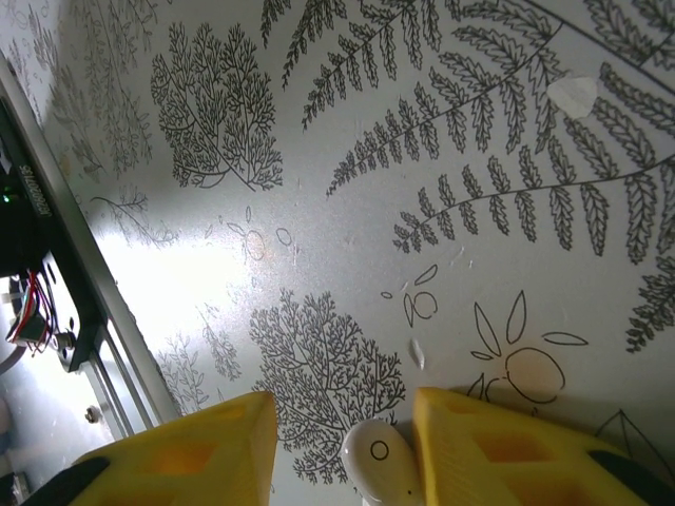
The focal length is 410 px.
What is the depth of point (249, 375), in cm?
13.9
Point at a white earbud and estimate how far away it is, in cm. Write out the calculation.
Position in the image: (377, 464)
Opposite edges: (347, 472), (414, 458)
Apparent size = sqrt((414 - 347)^2 + (472 - 458)^2) = 68 px
Physical size: about 1.6 cm
Distance = focal length * physical size / apparent size = 410 * 1.6 / 68 = 9.6 cm
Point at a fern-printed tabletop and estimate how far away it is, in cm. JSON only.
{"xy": [348, 159], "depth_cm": 9.5}
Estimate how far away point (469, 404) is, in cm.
8.1
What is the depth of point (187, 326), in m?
0.162
